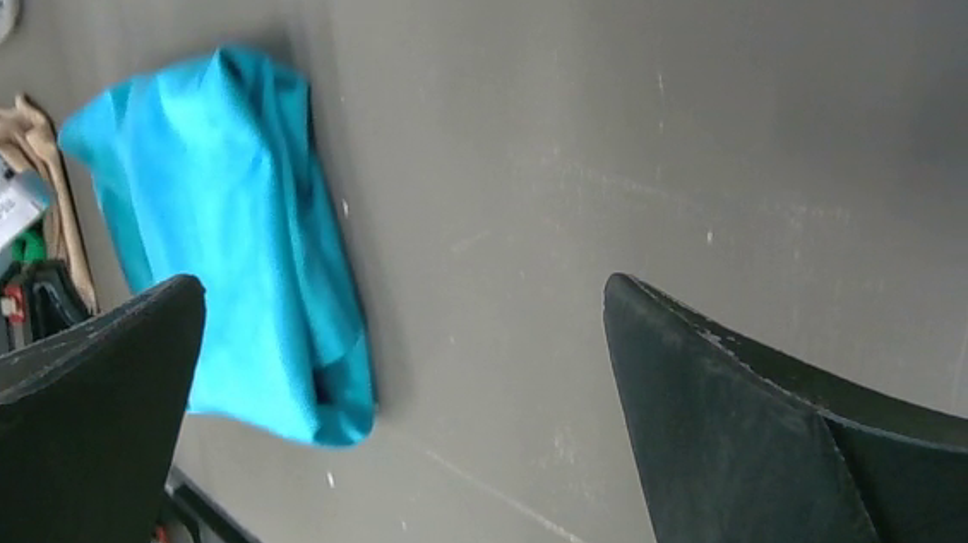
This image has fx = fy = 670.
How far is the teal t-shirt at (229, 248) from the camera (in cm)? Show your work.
Real span ≈ 19.1 cm
Opposite edges: (168, 68), (295, 441)
Span in pixels = √((295 - 168)² + (441 - 68)²) = 394 px
Depth = focal length · real span / span in pixels = 670 · 19.1 / 394 = 32.5 cm
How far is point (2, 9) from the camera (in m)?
0.515
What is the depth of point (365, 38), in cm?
27.3
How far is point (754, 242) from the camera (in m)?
0.188
